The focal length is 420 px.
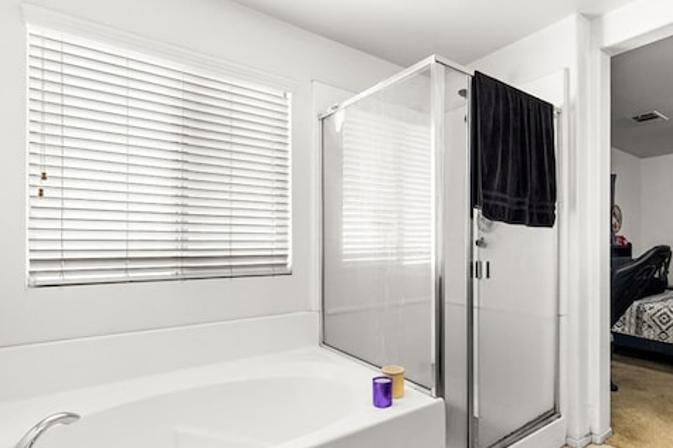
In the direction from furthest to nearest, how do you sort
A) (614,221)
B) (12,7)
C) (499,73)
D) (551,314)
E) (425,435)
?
(614,221) > (499,73) > (551,314) > (12,7) > (425,435)

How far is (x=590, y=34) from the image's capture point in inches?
91.0

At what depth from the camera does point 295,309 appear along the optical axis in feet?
8.26

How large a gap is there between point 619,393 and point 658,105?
8.68 ft

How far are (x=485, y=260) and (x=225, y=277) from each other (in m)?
1.36

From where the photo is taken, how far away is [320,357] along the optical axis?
231cm

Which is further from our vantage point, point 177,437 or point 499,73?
point 499,73

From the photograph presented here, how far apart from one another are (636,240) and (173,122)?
627 centimetres

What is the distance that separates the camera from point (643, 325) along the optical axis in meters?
3.55

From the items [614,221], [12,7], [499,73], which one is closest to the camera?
[12,7]

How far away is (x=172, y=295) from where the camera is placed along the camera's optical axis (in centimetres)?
216

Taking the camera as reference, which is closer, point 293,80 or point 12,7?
point 12,7

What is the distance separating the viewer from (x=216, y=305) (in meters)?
2.27

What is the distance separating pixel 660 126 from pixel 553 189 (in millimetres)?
3259

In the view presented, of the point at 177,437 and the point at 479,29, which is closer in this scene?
the point at 177,437

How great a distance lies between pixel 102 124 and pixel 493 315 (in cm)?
203

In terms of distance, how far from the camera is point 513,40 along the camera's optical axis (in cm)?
262

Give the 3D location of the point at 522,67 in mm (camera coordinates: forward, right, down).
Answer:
(2596, 1184, -988)

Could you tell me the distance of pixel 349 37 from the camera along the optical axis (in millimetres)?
2683

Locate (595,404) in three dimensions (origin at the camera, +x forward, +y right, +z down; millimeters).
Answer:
(2178, 1491, 1037)

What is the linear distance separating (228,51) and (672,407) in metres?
3.68

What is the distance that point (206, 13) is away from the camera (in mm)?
2321

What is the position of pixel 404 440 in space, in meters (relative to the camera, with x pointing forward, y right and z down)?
(1.53, 0.26, 0.83)
